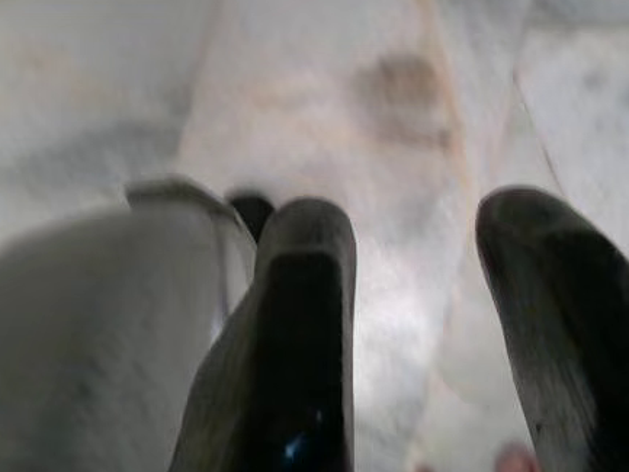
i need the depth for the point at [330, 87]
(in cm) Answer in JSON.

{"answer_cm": 61.1}

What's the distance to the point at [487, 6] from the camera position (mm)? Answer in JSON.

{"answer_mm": 602}

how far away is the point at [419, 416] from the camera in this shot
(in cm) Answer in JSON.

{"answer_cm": 65.5}

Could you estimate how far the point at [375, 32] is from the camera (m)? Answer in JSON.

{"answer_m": 0.604}

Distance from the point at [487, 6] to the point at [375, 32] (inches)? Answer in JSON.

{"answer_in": 4.9}

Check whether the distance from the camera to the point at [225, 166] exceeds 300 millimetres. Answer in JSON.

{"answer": true}

